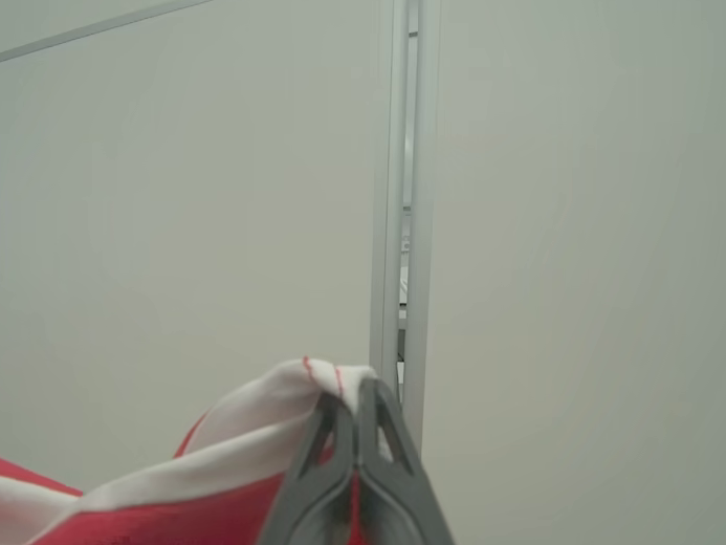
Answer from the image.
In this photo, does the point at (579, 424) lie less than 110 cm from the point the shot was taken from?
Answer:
Yep
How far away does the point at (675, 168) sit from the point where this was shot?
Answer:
Roughly 58.5 cm
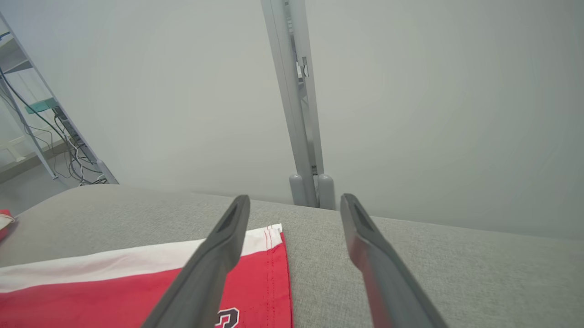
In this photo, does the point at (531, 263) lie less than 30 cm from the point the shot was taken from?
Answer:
Yep
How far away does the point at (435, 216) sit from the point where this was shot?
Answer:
Roughly 49.5 cm
